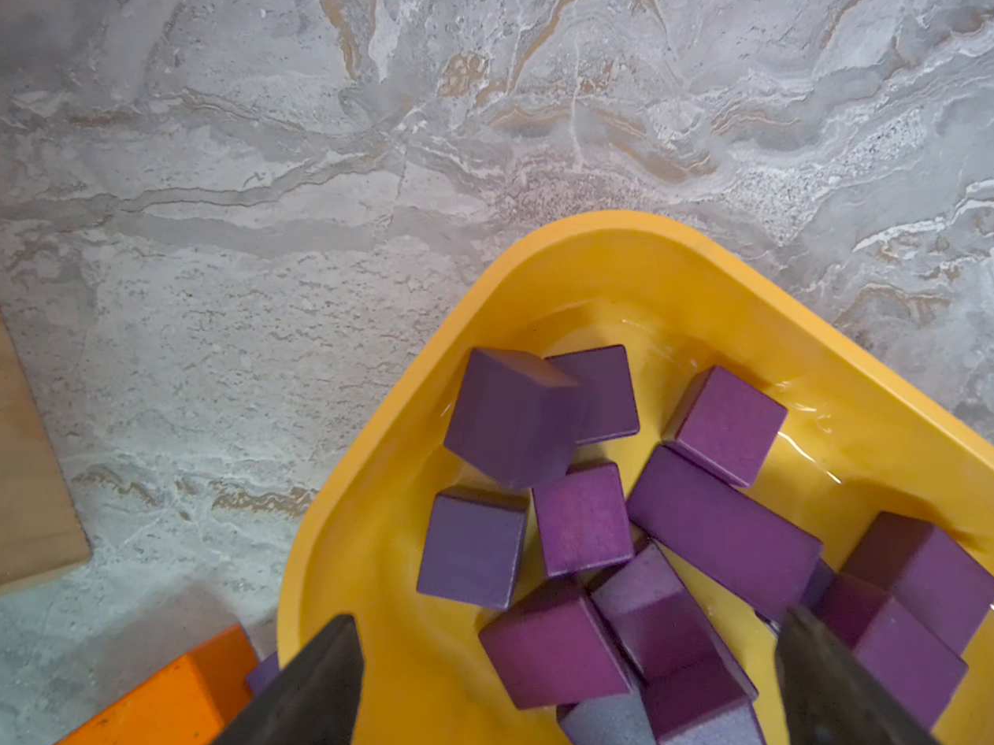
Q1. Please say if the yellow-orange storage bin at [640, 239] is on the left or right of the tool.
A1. Right!

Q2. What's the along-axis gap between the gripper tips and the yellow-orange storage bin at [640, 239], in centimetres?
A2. 9.0 centimetres or so.

